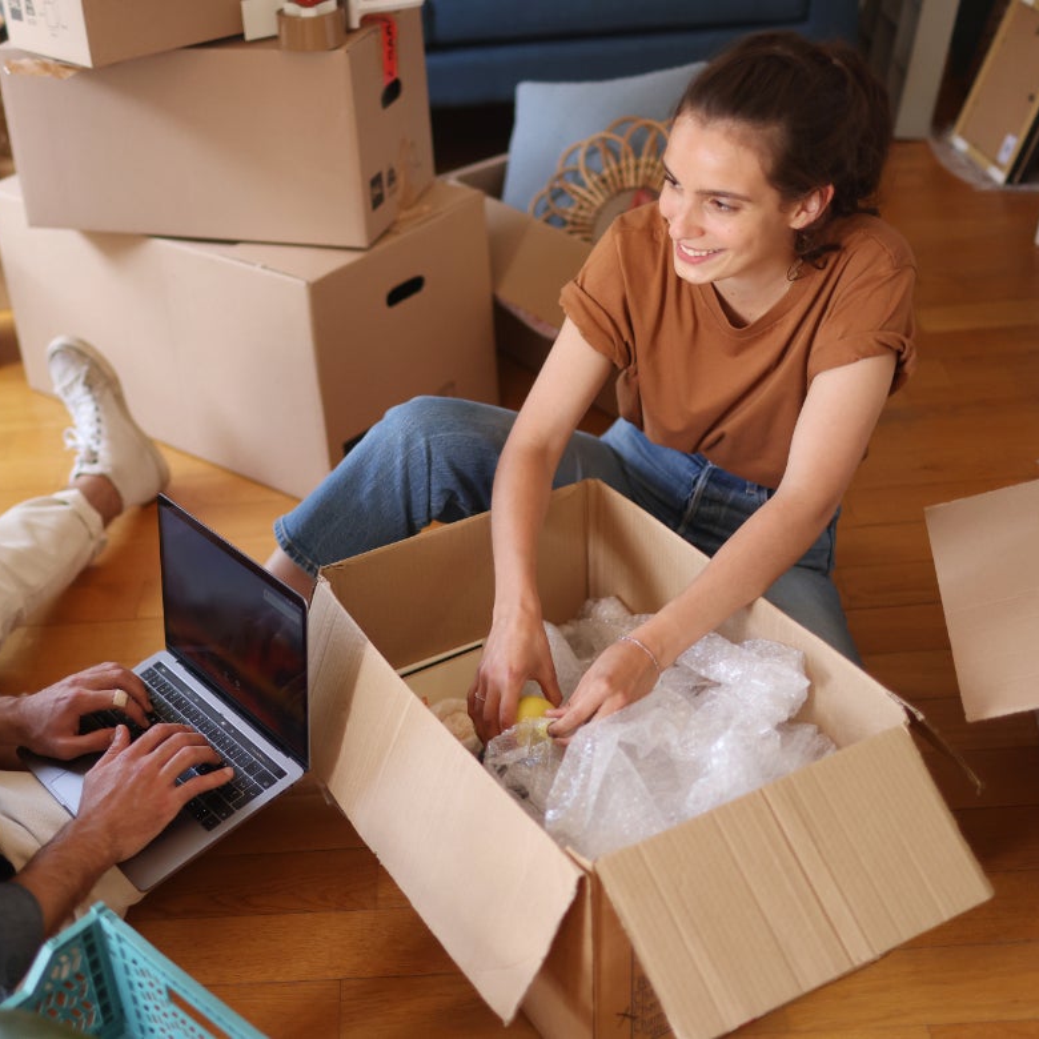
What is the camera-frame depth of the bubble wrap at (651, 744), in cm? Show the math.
Edges: (499, 784), (797, 650)
Physical span across the view ≈ 31.4 cm
Span in the image = √((797 - 499)² + (784 - 650)²) = 327 px
Focal length ≈ 1360 px
Depth = focal length × physical span / span in the image = 1360 × 31.4 / 327 = 130.6 cm
